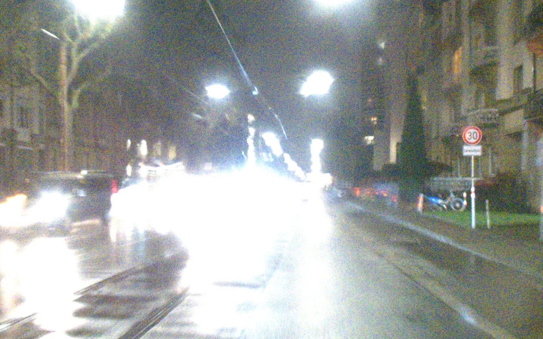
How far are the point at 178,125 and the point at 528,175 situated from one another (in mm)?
28541

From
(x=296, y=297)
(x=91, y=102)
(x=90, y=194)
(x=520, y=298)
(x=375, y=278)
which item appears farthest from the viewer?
(x=91, y=102)

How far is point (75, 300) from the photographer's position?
296 inches

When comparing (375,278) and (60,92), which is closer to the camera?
(375,278)

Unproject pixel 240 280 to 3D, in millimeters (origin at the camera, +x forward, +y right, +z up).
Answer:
(8931, -488, -1673)

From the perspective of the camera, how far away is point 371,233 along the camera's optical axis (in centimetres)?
1807

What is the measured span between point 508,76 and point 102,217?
24.0 metres

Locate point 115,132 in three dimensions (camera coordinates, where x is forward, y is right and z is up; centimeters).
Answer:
(5941, -1642, 372)

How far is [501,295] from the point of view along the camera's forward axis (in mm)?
8645

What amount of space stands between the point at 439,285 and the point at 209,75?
93.1 ft

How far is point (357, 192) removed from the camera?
5925 centimetres

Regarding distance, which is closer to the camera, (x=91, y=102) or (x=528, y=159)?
(x=528, y=159)

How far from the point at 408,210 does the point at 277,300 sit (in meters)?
25.8

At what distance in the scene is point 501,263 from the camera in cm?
1247

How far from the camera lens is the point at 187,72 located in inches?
1326

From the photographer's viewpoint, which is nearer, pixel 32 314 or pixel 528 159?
pixel 32 314

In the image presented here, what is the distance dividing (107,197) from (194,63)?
1671cm

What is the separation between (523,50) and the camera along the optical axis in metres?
29.0

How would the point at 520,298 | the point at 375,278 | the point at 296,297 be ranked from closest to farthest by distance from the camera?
the point at 296,297 → the point at 520,298 → the point at 375,278

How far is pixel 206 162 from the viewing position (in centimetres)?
5551

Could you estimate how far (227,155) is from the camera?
73.7 meters

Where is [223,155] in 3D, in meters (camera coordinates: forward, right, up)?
(73.55, -6.20, 1.77)

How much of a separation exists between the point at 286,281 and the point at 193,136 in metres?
39.0
